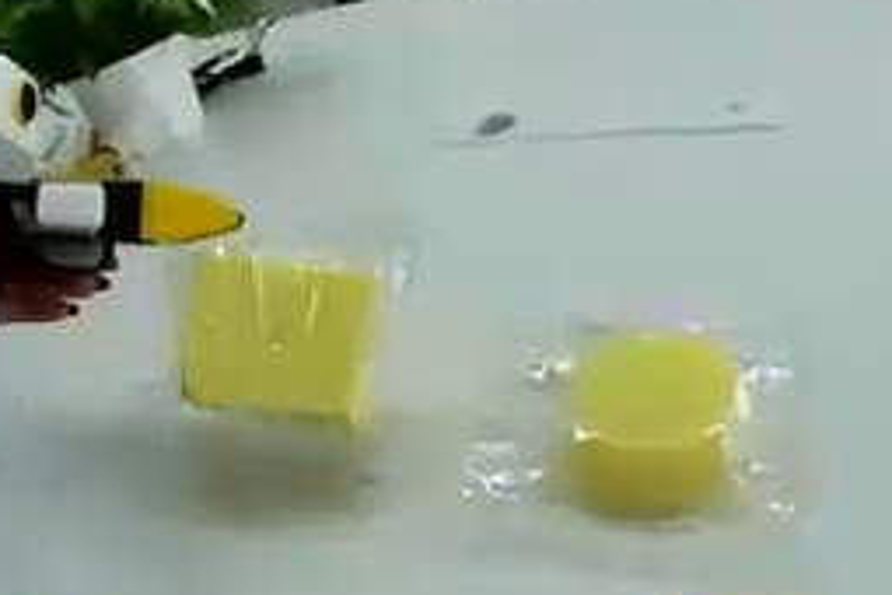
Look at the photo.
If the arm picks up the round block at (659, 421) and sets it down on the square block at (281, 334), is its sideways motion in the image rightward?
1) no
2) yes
1) no
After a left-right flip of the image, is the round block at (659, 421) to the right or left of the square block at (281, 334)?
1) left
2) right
1) left
